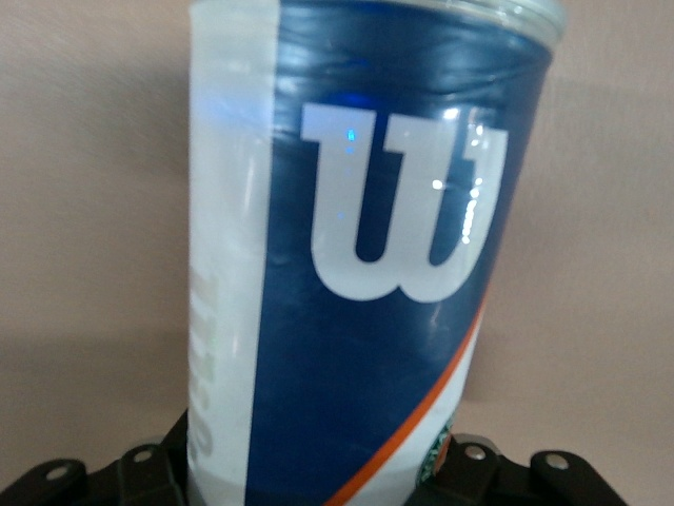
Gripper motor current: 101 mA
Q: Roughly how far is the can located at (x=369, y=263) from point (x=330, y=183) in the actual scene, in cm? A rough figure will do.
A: about 2 cm
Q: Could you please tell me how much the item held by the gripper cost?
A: I'm sorry, but I can't tell its price from the photo.
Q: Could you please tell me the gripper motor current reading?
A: The gripper motor current is 101 mA.
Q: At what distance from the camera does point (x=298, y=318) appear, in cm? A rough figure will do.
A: about 9 cm
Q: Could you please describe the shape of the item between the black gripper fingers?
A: It is roughly cylindrical, like a tube.
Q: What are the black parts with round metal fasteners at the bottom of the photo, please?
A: The gripper's fingers
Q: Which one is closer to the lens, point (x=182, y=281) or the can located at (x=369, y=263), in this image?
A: the can located at (x=369, y=263)
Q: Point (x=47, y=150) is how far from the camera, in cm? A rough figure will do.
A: about 14 cm
